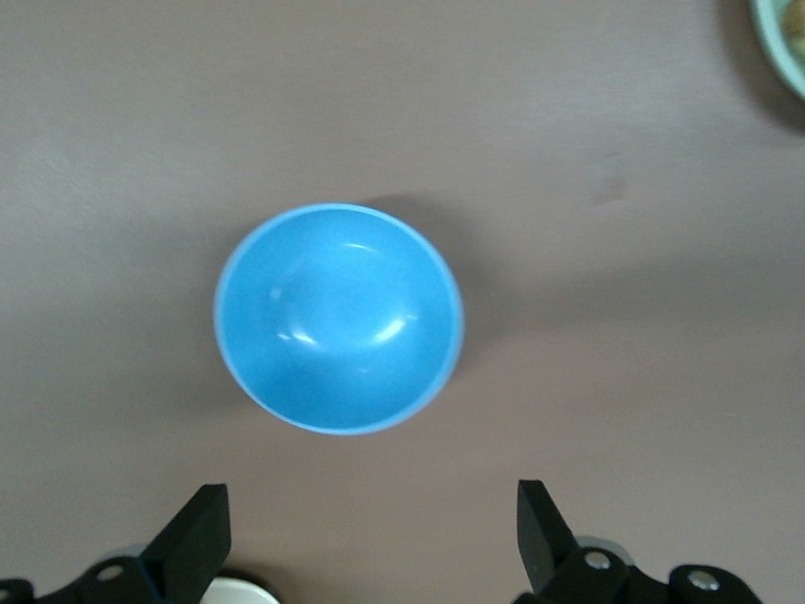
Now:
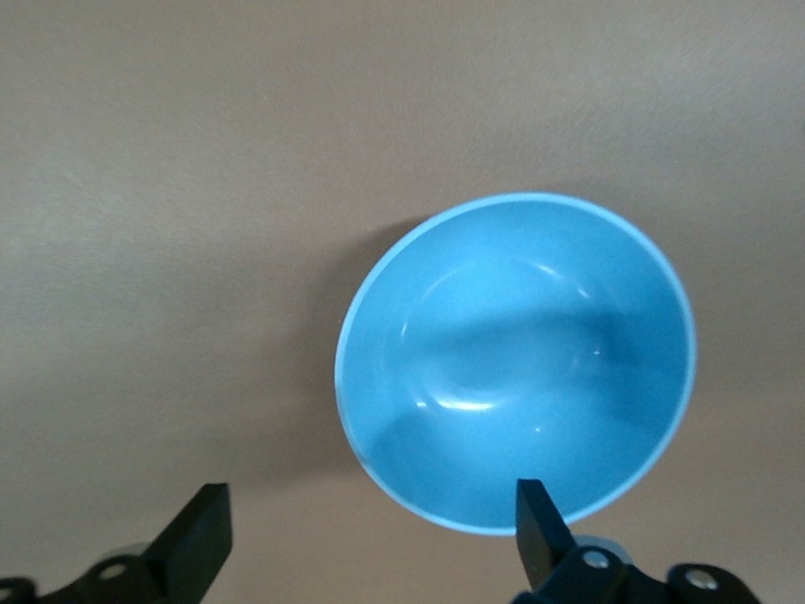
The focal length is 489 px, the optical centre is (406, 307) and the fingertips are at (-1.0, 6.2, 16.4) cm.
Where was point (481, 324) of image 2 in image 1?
[338, 292]
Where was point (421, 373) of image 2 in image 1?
[293, 325]
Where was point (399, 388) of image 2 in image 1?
[274, 335]
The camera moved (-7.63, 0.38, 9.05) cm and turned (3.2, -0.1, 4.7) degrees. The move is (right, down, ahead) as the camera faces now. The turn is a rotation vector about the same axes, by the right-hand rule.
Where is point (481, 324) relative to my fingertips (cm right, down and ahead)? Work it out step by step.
Match in image 1: (338, 292)
Lens distortion: small
With the camera's turn undone = (338, 292) rotated by (-3.2, 0.1, -4.7) degrees = (339, 325)
Shift in x = 339 - 481 = -142 px
Pixels from centre = 339 - 406 = -67 px
Depth = (focal length · move right - pixels from centre · move ahead) / shift = (489 · (-7.63) - (-67) · 9.05) / (-142) = (-3731.07 - (-606.35)) / (-142) = -3124.72 / (-142) = 22.0 cm
Right of the camera = (x - centre x) · depth / focal length = (481 - 406) · 22.0 / 489 = 3.4 cm
Down from the camera = (y - centre y) · depth / focal length = (324 - 307) · 22.0 / 489 = 0.8 cm
Offset = (right, down, depth) - fingertips = (3.4, 0.8, 22.0) - (-1.0, 6.2, 16.4) = (4.4, -5.4, 5.6) cm
If I closed now, would that point be between the fingertips? no
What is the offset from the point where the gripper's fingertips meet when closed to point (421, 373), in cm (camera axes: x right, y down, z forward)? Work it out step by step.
Match in image 1: (293, 325)
Lens distortion: small
With the camera's turn undone = (293, 325) rotated by (-3.2, 0.1, -4.7) degrees = (296, 362)
Shift in x = 296 - 421 = -125 px
Pixels from centre = 296 - 406 = -110 px
Depth = (focal length · move right - pixels from centre · move ahead) / shift = (489 · (-7.63) - (-110) · 9.05) / (-125) = (-3731.07 - (-995.5)) / (-125) = -2735.57 / (-125) = 21.9 cm
Right of the camera = (x - centre x) · depth / focal length = (421 - 406) · 21.9 / 489 = 0.7 cm
Down from the camera = (y - centre y) · depth / focal length = (373 - 307) · 21.9 / 489 = 3.0 cm
Offset = (right, down, depth) - fingertips = (0.7, 3.0, 21.9) - (-1.0, 6.2, 16.4) = (1.7, -3.2, 5.5) cm
If I closed now, would that point be between the fingertips? no
